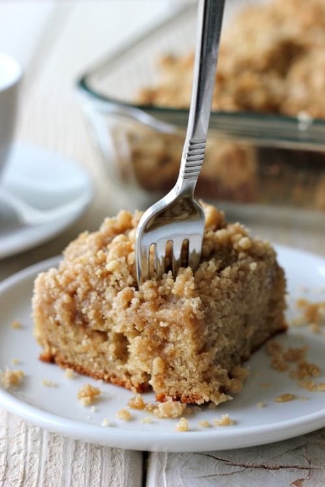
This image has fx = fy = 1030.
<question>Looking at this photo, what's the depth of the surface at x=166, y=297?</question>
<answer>approximately 36.7 centimeters</answer>
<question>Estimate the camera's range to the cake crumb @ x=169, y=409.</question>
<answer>approximately 35.4 centimeters</answer>
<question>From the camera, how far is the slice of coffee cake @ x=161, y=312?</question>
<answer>approximately 36.0 centimeters</answer>
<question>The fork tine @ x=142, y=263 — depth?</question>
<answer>approximately 37.1 centimeters</answer>
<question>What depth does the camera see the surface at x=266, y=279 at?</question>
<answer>approximately 39.4 centimeters</answer>
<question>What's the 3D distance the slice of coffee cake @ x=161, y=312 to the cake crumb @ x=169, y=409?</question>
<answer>approximately 3.4 centimeters</answer>
